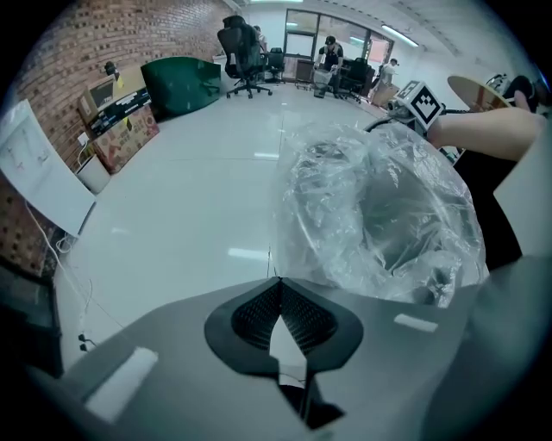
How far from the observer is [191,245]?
0.37 m

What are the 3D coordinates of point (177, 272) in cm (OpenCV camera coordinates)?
(-30.9, 17.2, 32.2)

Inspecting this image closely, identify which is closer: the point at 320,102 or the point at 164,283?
the point at 164,283

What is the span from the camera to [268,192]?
50.2 cm

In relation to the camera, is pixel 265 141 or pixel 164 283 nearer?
pixel 164 283

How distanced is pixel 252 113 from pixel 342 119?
38.78 inches

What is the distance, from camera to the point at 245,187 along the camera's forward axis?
20.06 inches

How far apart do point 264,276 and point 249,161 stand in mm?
516

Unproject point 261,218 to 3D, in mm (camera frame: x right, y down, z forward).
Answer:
(-56, 5, 441)

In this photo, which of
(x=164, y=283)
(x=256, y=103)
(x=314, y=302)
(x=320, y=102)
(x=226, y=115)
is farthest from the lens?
(x=320, y=102)

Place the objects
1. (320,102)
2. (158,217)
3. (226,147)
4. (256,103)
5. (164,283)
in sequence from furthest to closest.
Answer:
(320,102) > (256,103) > (226,147) > (158,217) > (164,283)

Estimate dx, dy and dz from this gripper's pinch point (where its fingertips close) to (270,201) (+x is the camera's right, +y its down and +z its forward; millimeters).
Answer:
(-37, -112, 371)

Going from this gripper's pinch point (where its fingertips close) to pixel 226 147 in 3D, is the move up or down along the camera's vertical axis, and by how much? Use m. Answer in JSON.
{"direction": "up", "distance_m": 0.448}

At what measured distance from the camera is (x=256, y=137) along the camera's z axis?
74.0cm

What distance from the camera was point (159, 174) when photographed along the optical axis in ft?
1.77

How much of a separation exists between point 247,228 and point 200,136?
81.7 centimetres

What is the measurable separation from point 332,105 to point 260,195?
6.933ft

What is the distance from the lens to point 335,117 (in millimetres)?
1166

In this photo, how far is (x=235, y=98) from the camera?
1401 mm

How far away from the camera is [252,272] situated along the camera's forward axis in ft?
1.14

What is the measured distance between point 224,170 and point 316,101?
6.701 feet

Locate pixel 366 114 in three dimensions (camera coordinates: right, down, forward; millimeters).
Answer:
(1521, -1781, 1640)

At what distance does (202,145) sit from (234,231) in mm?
639

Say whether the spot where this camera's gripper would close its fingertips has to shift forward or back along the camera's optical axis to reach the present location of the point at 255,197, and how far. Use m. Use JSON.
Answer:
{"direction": "forward", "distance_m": 0.376}

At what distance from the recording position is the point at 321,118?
41.97 inches

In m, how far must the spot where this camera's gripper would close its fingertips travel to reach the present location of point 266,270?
0.27

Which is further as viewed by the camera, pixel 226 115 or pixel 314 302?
pixel 226 115
